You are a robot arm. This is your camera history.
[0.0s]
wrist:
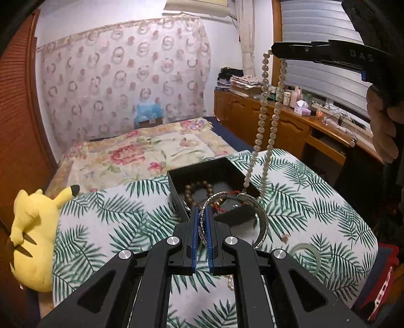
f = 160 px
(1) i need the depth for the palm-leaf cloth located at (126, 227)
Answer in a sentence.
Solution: The palm-leaf cloth located at (126, 227) appears at a camera distance of 24.5cm.
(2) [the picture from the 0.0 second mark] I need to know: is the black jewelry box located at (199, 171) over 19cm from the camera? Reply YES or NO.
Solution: YES
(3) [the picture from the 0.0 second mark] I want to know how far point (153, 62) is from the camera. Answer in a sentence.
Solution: Measured from the camera, point (153, 62) is 152.0cm away.
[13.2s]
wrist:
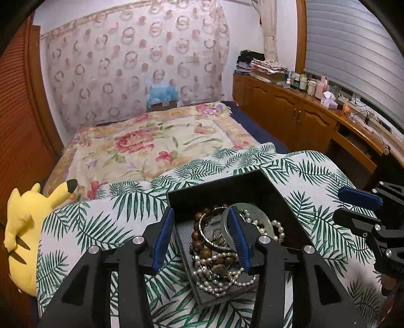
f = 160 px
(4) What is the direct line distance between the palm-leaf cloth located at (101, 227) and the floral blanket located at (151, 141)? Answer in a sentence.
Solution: The Euclidean distance from the palm-leaf cloth located at (101, 227) to the floral blanket located at (151, 141) measures 76.5cm.
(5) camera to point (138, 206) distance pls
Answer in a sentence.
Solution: The camera sees point (138, 206) at a depth of 22.4cm.
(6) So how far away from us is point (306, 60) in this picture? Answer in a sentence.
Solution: The camera sees point (306, 60) at a depth of 111.0cm.
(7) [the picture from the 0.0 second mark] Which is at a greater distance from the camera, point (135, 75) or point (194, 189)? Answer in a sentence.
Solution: Of point (135, 75) and point (194, 189), the one with the larger depth is point (135, 75).
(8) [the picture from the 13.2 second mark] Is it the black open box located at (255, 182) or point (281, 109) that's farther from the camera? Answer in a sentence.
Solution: Comparing how far the black open box located at (255, 182) and point (281, 109) are from the camera, the farther is point (281, 109).
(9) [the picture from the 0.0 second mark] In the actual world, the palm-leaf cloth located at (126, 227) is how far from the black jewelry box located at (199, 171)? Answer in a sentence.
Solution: The distance of the palm-leaf cloth located at (126, 227) from the black jewelry box located at (199, 171) is about 18.0cm.
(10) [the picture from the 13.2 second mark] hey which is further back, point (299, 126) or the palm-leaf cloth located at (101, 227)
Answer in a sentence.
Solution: Between point (299, 126) and the palm-leaf cloth located at (101, 227), the more distant from the lens is point (299, 126).
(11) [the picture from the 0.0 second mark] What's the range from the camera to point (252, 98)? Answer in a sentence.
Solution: The distance from the camera to point (252, 98) comes out to 153.2cm.
